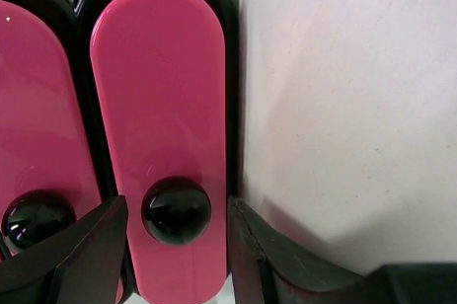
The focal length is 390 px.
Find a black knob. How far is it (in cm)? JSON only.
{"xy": [178, 206], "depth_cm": 16.1}
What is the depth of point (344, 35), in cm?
7.4
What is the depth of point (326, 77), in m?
0.09
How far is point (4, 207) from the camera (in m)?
0.17
